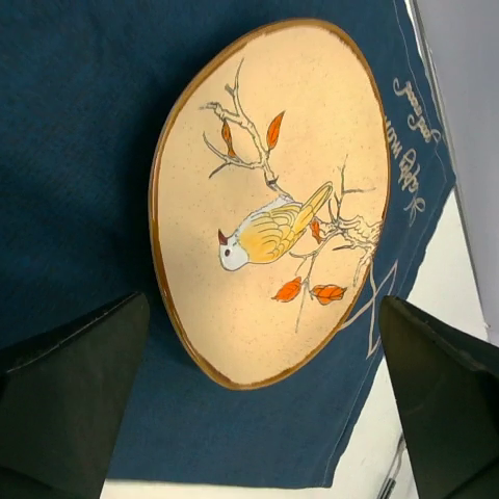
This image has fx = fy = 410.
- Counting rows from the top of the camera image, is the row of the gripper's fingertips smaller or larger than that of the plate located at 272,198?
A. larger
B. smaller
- A
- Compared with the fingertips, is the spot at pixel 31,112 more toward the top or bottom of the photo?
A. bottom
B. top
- B
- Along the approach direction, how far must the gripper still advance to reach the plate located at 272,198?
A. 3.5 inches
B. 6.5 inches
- A
